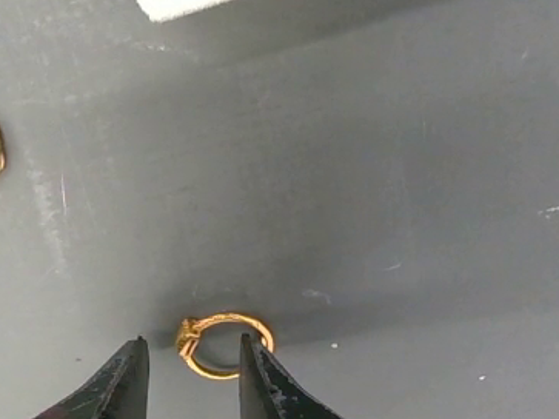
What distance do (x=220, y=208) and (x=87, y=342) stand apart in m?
0.05

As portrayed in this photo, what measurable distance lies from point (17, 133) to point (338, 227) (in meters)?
0.07

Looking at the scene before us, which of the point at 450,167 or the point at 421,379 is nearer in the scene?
the point at 450,167

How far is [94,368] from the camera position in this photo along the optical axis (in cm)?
15.3

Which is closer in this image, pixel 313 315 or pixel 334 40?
pixel 334 40

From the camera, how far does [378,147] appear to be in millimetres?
133

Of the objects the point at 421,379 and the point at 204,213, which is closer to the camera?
the point at 204,213

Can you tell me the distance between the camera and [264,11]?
0.392ft

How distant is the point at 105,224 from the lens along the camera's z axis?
0.444 ft

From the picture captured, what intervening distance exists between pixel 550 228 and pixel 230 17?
8.5cm

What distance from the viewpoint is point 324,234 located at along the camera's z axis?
5.54 inches

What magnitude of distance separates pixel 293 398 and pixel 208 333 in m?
0.05

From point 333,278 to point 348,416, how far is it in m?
0.05

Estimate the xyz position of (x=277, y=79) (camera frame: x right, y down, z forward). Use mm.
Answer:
(-1, -26, 125)

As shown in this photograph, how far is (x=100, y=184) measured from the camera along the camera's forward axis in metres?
0.13

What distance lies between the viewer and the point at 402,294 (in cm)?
14.9

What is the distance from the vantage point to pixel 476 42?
126 millimetres

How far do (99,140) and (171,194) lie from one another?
1.9cm

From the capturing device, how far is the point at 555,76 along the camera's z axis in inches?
5.11

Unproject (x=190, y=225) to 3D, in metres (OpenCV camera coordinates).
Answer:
(-0.021, 0.004, 0.137)

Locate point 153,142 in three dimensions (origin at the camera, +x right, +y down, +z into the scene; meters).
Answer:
(-0.027, -0.014, 0.128)
